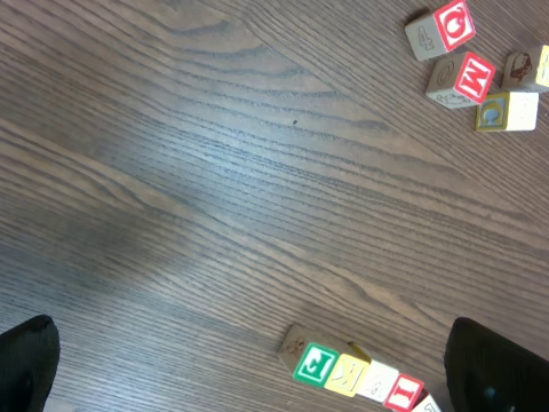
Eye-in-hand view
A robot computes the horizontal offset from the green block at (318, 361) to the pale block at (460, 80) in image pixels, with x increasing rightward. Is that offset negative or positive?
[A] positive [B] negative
[A]
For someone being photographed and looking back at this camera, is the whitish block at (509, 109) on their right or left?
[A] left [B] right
[A]
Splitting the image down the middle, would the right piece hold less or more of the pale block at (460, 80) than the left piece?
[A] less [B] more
[B]
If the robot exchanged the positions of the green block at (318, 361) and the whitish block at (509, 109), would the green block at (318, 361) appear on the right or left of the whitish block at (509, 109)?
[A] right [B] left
[A]
